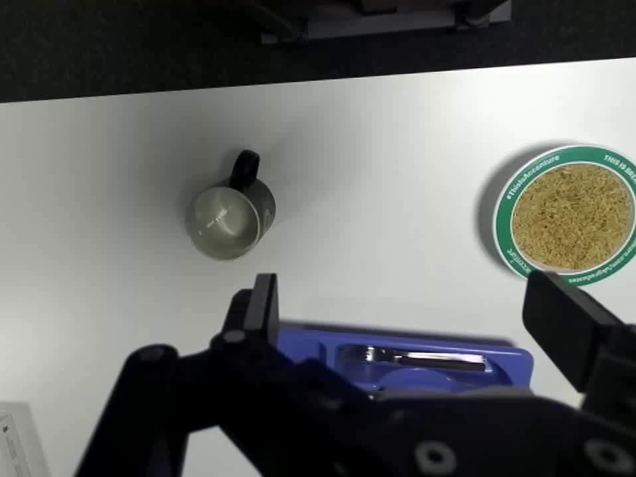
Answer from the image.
### Which is closest to the camera between the surface at (89, 397) and the surface at (609, 241)?
1) the surface at (609, 241)
2) the surface at (89, 397)
1)

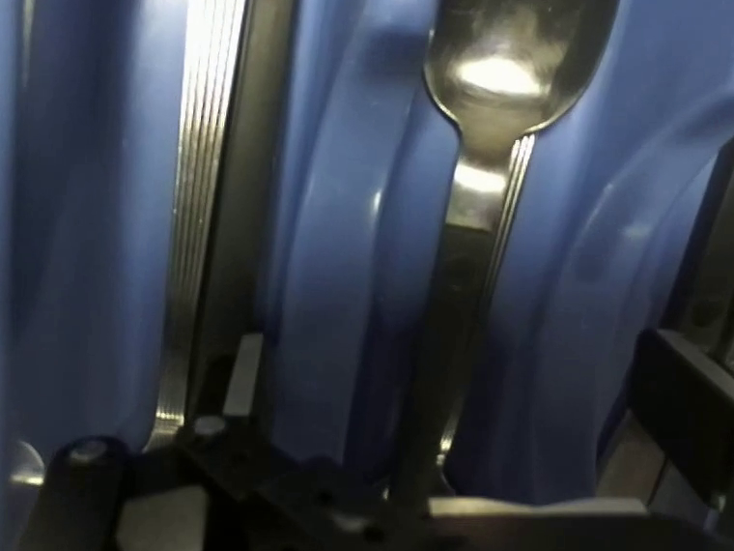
### Which is closest to the camera between the surface at (321, 513) and the surface at (665, 375)?
1) the surface at (321, 513)
2) the surface at (665, 375)
1)

